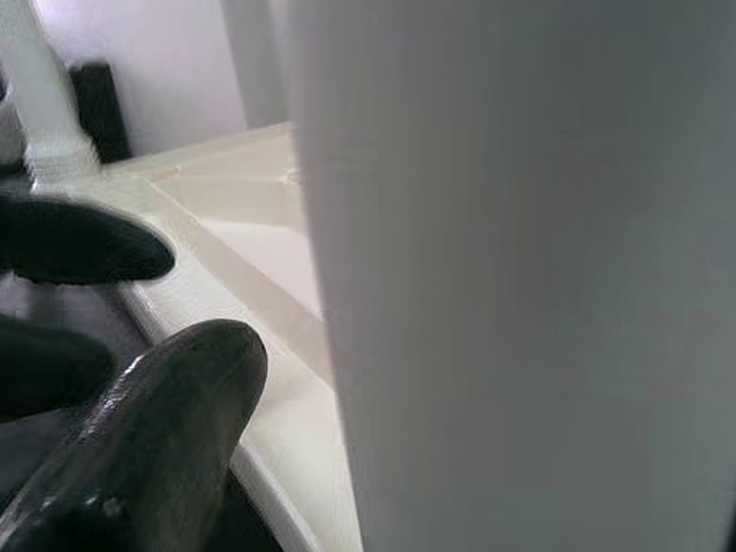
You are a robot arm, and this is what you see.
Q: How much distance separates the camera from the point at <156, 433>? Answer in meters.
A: approximately 0.065 m
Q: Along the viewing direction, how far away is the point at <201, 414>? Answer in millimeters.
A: approximately 73 mm
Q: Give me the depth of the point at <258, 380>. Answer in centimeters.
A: approximately 9.5 cm
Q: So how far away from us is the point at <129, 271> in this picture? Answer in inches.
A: approximately 7.8 in
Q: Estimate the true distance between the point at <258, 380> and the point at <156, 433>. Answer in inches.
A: approximately 1.2 in
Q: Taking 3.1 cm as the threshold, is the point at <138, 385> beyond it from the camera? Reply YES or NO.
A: YES
